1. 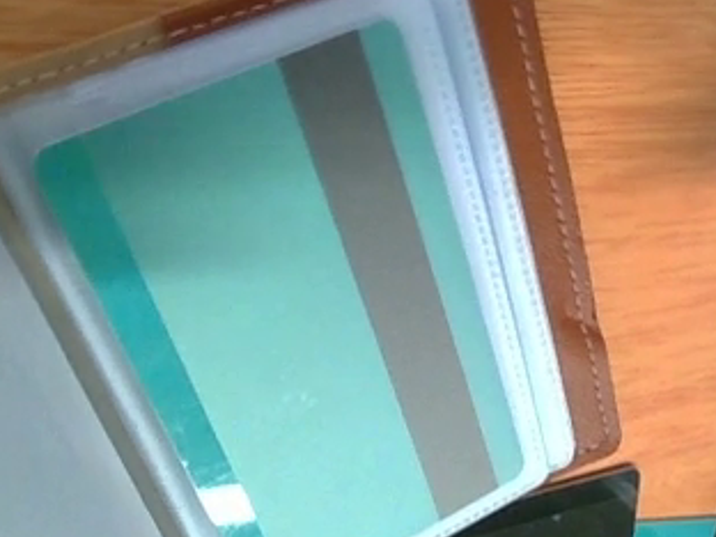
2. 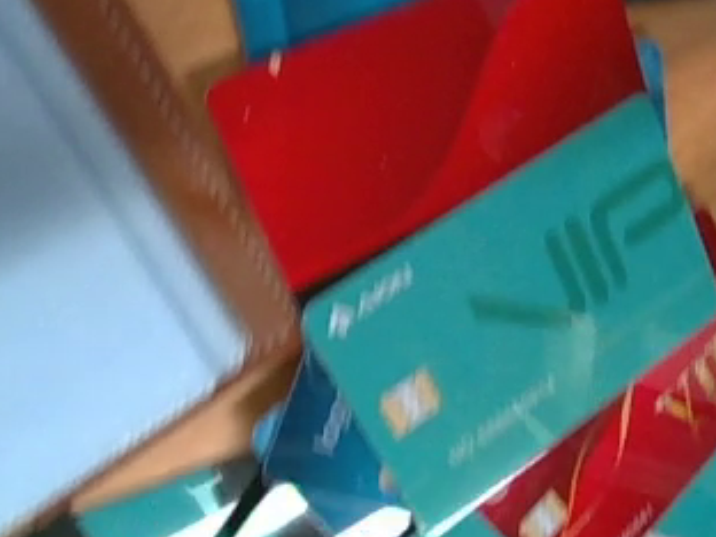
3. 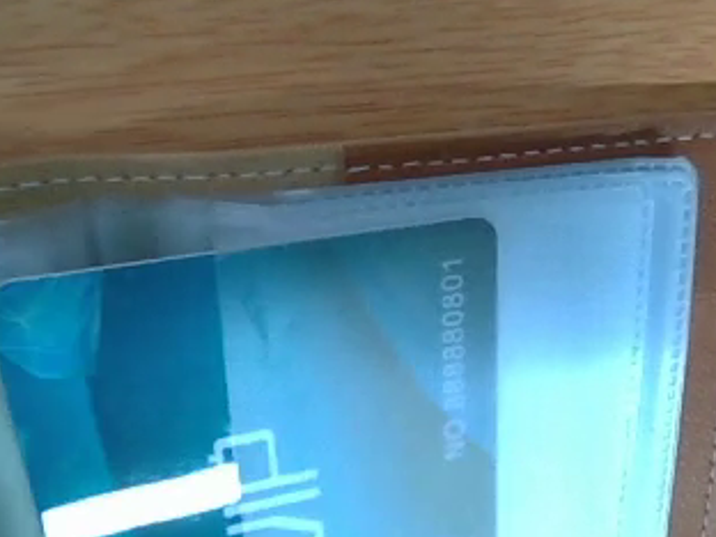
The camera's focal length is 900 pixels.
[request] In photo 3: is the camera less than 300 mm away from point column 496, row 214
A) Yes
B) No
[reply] A
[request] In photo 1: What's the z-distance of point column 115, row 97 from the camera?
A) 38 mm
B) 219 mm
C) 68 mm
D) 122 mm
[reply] D
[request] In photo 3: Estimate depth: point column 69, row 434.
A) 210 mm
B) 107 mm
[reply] B
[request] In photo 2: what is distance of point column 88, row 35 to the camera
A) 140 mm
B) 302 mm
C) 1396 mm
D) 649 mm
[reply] A
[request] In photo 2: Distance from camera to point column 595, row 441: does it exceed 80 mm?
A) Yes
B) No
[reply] A
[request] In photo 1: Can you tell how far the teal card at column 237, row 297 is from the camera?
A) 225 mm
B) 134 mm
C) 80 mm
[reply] B
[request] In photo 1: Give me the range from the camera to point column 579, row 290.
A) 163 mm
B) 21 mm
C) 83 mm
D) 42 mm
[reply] A
